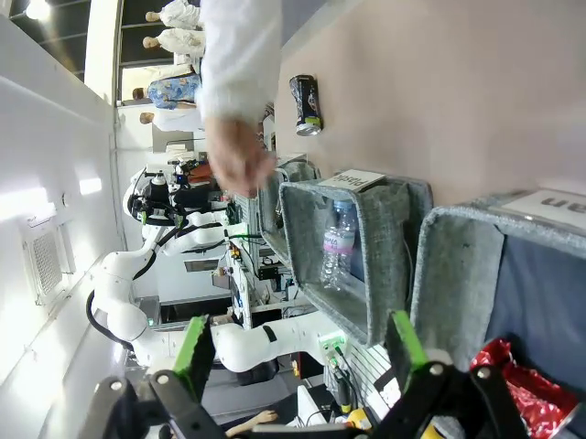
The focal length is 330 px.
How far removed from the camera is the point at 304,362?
2.082m

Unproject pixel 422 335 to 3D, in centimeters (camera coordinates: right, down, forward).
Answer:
(13.6, 11.6, 31.9)

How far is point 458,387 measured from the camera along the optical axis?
9.3 centimetres

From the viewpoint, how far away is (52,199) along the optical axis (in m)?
2.602

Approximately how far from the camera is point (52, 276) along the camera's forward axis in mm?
2456

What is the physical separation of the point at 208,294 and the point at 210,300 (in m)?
0.115

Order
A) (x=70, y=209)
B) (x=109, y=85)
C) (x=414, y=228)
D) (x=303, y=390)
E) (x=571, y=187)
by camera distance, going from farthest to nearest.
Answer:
1. (x=109, y=85)
2. (x=70, y=209)
3. (x=303, y=390)
4. (x=414, y=228)
5. (x=571, y=187)

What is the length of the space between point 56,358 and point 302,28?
3.435 meters

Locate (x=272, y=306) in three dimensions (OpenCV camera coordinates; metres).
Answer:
(-0.169, 0.642, 2.571)

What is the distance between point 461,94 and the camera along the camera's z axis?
1.046 feet

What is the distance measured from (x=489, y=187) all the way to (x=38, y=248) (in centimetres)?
310.3

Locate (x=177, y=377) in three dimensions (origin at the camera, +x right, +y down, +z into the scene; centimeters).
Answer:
(-3.9, 5.1, 9.8)

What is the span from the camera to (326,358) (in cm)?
98.3

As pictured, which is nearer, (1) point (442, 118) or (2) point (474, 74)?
(2) point (474, 74)

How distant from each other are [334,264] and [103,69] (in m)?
4.766

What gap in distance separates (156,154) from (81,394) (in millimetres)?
3734

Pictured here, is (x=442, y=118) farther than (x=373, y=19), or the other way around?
(x=373, y=19)

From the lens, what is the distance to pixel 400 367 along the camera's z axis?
0.113m

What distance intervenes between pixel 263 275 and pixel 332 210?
6.512 ft

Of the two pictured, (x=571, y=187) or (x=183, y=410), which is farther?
(x=571, y=187)

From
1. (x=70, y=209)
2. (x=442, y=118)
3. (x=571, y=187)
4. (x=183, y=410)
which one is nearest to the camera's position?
(x=183, y=410)

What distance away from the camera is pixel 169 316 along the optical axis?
509.4cm

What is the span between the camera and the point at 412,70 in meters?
0.390
